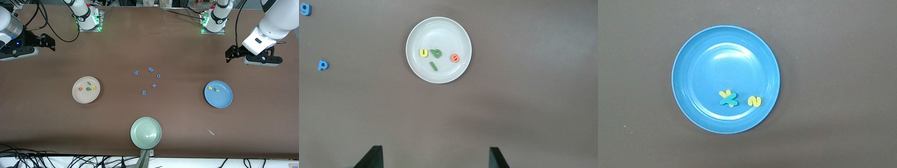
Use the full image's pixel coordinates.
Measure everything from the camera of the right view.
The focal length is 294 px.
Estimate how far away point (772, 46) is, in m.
0.551
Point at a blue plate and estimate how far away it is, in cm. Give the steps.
Location: (720, 61)
Opposite edges: (725, 25), (725, 134)
Apparent size = 134 - 25 = 109 px
True size ≈ 19.7 cm
Depth = focal length × true size / apparent size = 294 × 19.7 / 109 = 53.1 cm
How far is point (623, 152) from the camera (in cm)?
56.6
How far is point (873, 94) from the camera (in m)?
0.555
